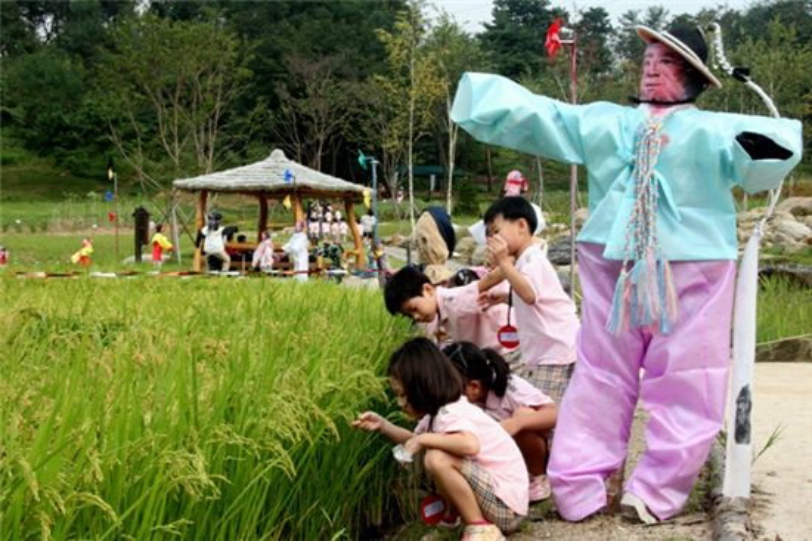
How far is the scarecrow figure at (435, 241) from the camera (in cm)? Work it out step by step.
Edges: (436, 205), (436, 285)
Real size ~ 37.9 cm
Size in pixels = 285 - 205 = 80 px
Focal length ~ 1150 px
Distance = focal length * real size / size in pixels = 1150 * 37.9 / 80 = 544.8 cm
